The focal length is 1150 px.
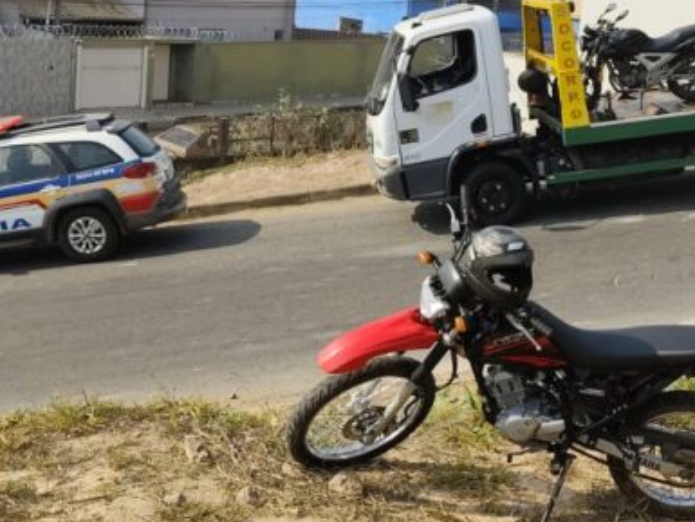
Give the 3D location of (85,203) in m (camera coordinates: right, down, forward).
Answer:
(-2.81, -0.62, 12.50)

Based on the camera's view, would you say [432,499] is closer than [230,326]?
Yes

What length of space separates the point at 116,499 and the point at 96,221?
751 cm

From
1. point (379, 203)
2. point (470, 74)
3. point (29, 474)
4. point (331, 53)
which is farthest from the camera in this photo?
point (331, 53)

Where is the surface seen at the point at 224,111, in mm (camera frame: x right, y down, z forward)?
(-3576, -4386, 33708)

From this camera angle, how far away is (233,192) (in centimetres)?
1555

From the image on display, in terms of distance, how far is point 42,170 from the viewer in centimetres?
1259

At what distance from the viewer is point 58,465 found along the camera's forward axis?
19.7 feet

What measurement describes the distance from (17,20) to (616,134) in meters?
31.9

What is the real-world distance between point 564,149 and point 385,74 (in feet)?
6.87

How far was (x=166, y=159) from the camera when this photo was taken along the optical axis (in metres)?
13.2

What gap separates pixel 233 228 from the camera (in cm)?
1385

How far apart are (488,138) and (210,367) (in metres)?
4.67

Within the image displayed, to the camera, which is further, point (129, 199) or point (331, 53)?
point (331, 53)

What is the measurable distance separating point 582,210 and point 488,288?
8.05m

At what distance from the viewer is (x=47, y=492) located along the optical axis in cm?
563

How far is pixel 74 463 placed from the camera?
19.8 feet

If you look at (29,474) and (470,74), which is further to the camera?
(470,74)

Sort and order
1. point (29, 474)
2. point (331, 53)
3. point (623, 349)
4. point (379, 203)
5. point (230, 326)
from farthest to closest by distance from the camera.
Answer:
point (331, 53), point (379, 203), point (230, 326), point (29, 474), point (623, 349)

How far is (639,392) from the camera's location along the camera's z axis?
513 centimetres

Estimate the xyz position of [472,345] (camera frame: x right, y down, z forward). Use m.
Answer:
(0.56, 0.38, 5.13)

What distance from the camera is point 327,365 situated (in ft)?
17.5

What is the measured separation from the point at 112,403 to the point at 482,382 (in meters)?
2.82
